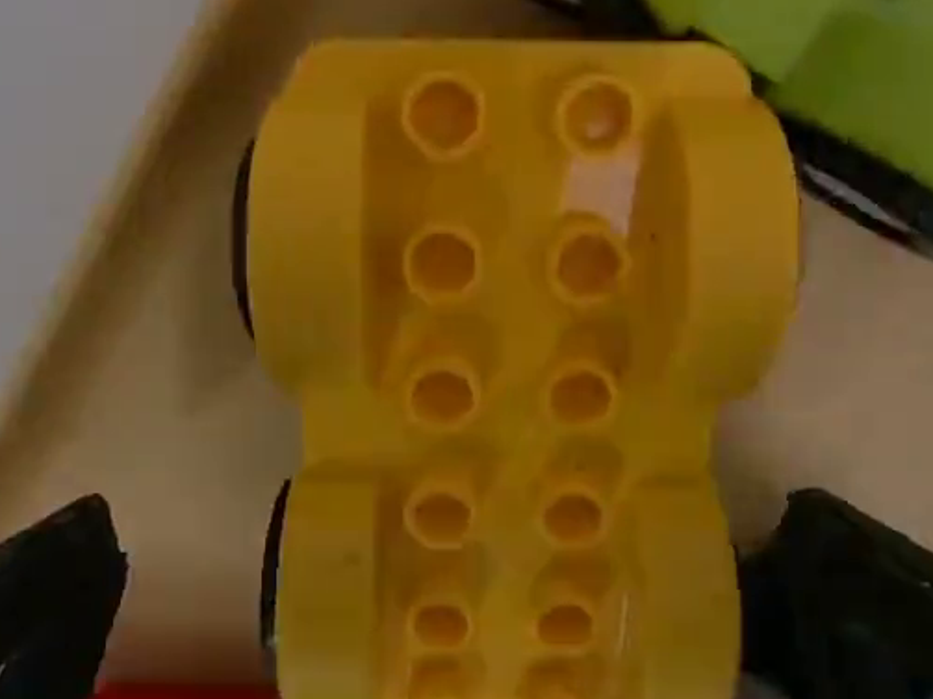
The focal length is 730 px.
As seen in the picture, which way should the gripper move horizontally to make room between itself and the tray at (141, 403)?
Answer:
right
If the robot picked up the tray at (141, 403), which horizontal direction would it need to carry it to reach the yellow wheeled block at (525, 249)?
Answer:
right
Would the fingertips end up beyond the tray at (141, 403) if the gripper moved forward exactly 3.6 cm?
Answer:
Yes
